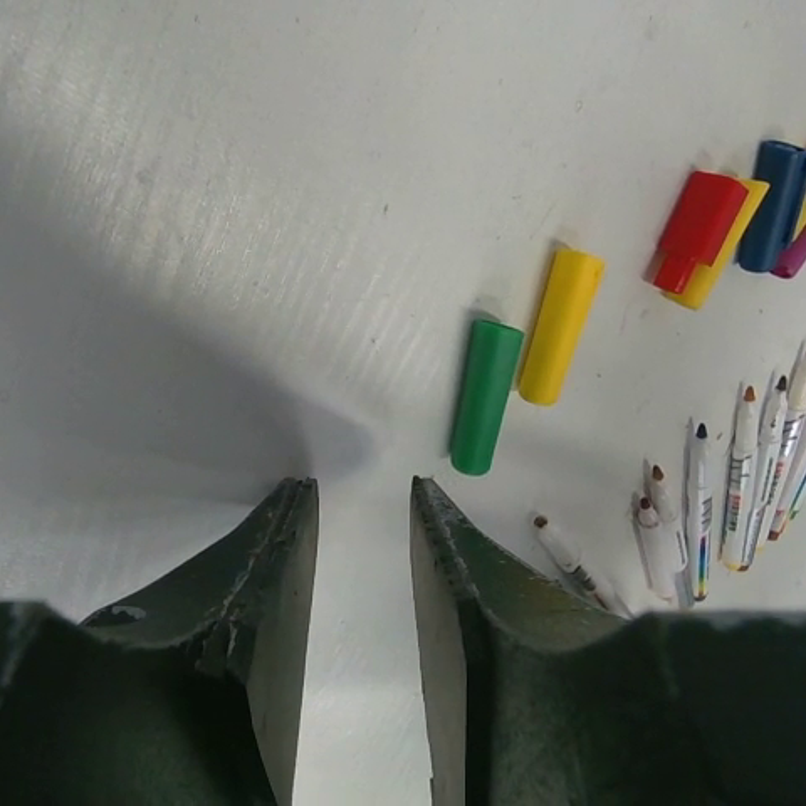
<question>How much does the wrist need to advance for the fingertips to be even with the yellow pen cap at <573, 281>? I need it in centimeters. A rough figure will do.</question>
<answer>5 centimeters ahead.</answer>
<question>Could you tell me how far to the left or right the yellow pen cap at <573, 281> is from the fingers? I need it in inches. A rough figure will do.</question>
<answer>Roughly 2 inches right.</answer>
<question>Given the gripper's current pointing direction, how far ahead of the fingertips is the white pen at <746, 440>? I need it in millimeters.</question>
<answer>94 millimeters ahead.</answer>
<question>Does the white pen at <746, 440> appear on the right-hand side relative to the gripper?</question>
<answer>yes</answer>
